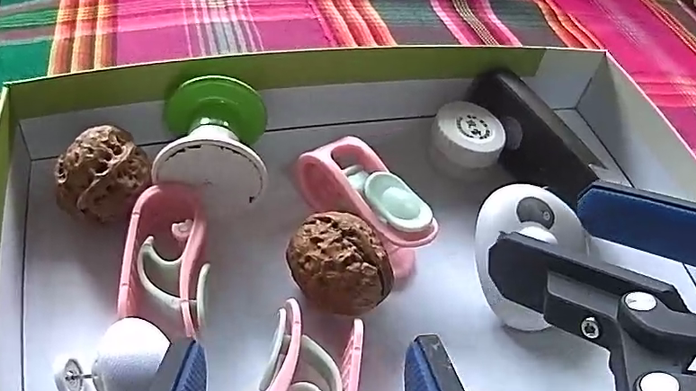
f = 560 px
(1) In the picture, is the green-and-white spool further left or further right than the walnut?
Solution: left
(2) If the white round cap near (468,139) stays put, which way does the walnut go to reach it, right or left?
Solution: right
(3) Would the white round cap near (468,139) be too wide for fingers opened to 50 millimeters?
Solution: Nope
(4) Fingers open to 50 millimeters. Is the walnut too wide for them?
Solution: Nope
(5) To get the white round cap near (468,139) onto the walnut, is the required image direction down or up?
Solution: down
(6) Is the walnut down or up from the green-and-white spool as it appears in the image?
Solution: down
